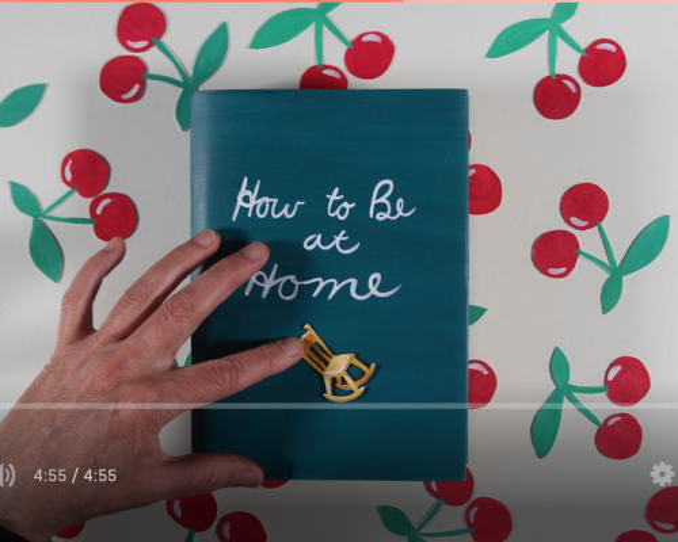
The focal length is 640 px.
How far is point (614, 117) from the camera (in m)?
0.37
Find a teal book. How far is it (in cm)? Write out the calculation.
Pixel: (341, 277)
Endpoints: (322, 92), (360, 477)
Size in pixels = sqrt((360 - 322)^2 + (477 - 92)^2) = 387 px
True size: about 20.8 cm
Depth = focal length * true size / size in pixels = 640 * 20.8 / 387 = 34.4 cm
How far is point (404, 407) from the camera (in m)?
0.34
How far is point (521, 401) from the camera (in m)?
0.37
